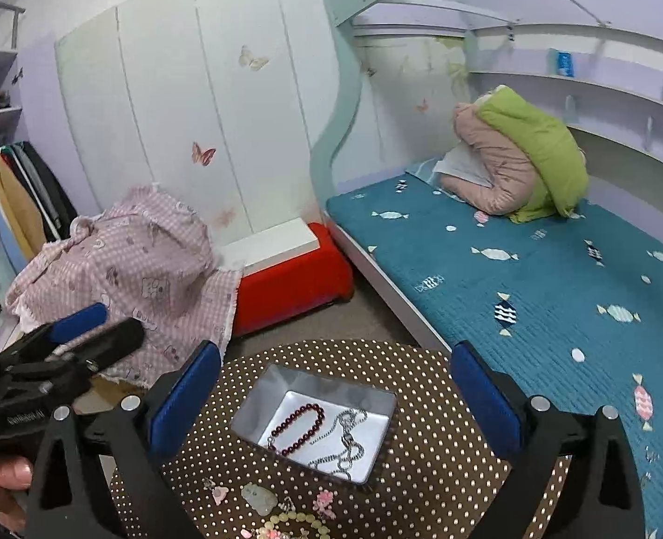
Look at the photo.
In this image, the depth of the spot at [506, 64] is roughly 109.4 centimetres.
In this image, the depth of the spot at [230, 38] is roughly 94.6 centimetres.
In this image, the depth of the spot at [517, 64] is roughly 102.3 centimetres.
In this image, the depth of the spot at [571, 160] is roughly 80.4 centimetres.
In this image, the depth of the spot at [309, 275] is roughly 131.0 centimetres.
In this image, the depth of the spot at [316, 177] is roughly 143.9 centimetres.
